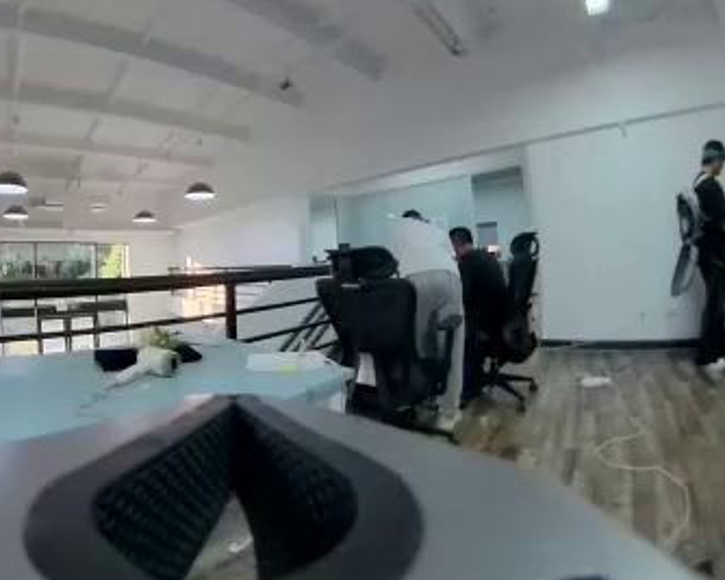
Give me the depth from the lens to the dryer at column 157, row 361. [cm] approximately 78.4 centimeters
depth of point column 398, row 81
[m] approximately 4.036 meters
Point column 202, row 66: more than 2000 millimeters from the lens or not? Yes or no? yes
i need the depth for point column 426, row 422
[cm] approximately 205.7 centimeters
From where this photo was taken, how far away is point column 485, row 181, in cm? approximately 541.3 centimeters
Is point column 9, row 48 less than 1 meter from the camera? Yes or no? no
